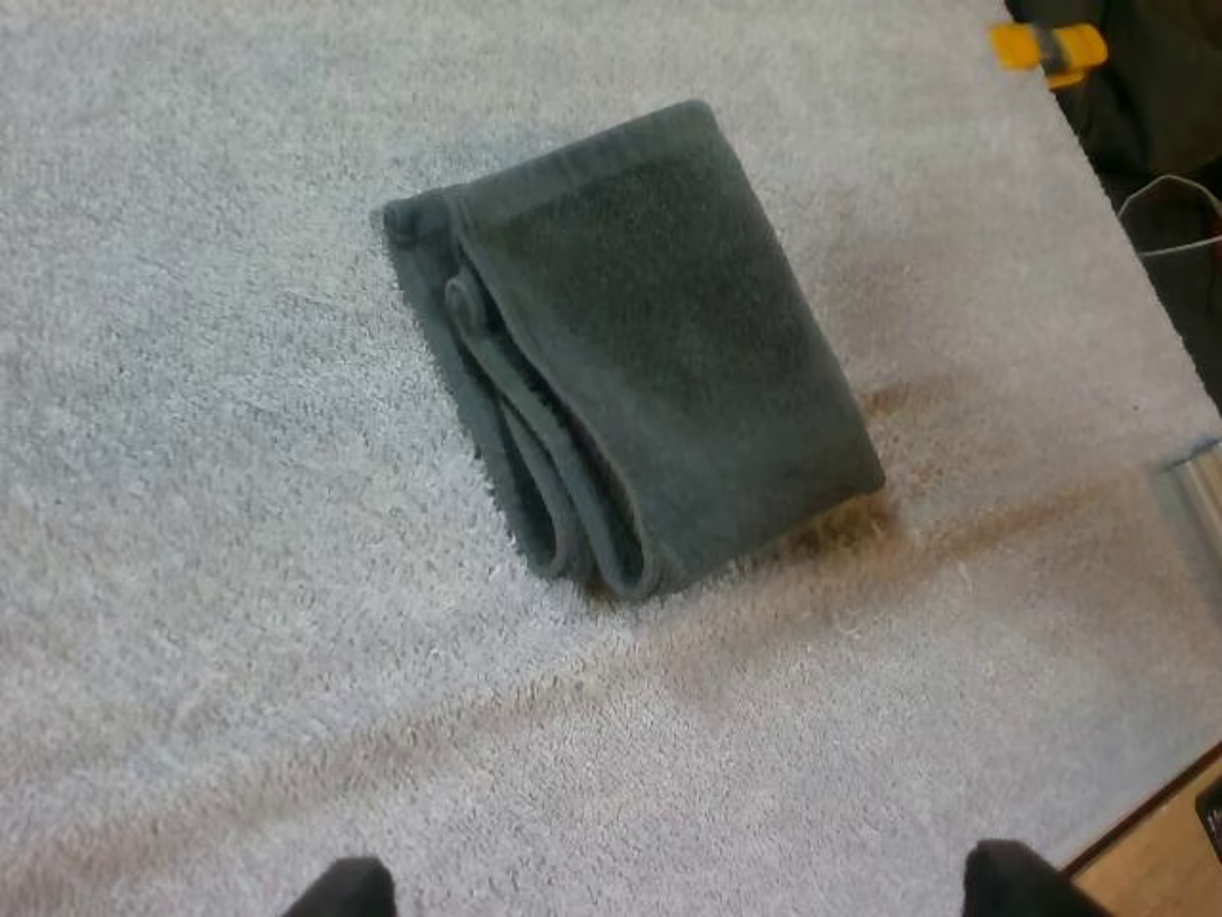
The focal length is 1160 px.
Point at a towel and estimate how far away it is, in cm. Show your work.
Location: (659, 411)
Edge pixels: (543, 157), (727, 560)
Size in pixels = √((727 - 543)² + (560 - 157)²) = 443 px
Actual size ≈ 13.0 cm
Distance from the camera = focal length × actual size / size in pixels = 1160 × 13.0 / 443 = 34.0 cm
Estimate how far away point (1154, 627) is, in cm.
45.3
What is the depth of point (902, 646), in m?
0.37
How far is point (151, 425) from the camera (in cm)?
26.9
